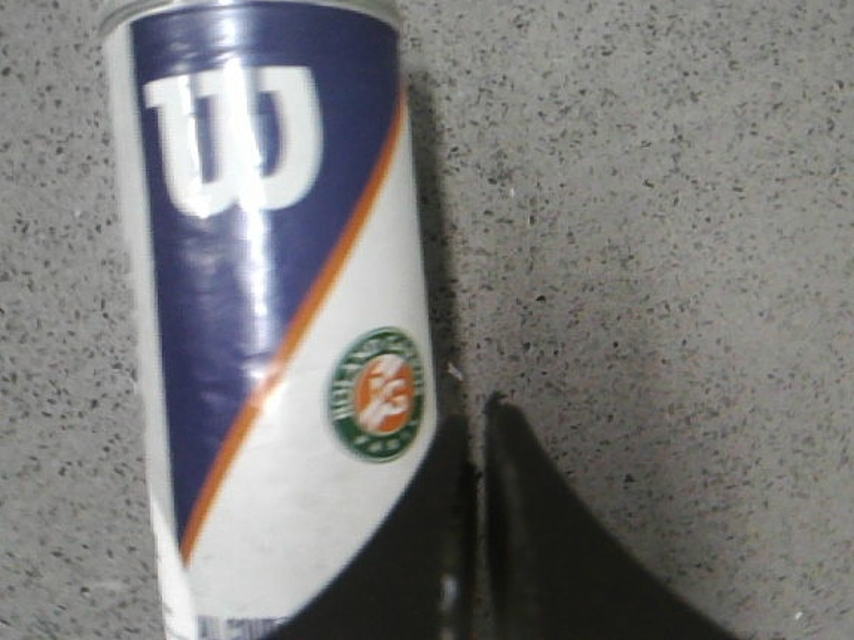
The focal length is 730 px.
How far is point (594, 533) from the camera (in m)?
0.079
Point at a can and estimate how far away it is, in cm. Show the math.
Position in the image: (262, 133)
Opposite edges: (135, 316), (422, 287)
Size in pixels = sqrt((422 - 135)^2 + (316 - 287)^2) = 288 px
Real size ≈ 6.0 cm
Distance = focal length * real size / size in pixels = 730 * 6.0 / 288 = 15.2 cm
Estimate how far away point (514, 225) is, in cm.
24.1
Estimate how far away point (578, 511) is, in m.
0.084
